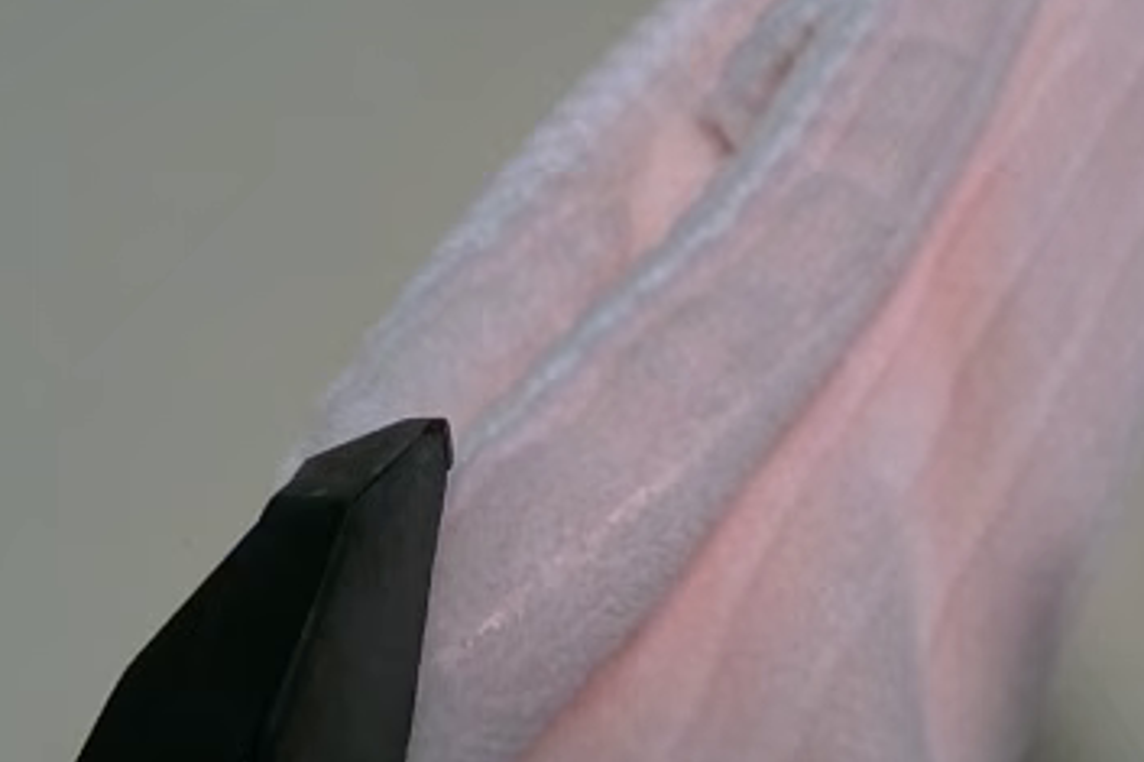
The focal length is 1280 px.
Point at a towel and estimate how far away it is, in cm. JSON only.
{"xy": [795, 351], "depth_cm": 18.0}
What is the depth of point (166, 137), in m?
0.234
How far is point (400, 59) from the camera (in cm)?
25.0
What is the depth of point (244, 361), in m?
0.199
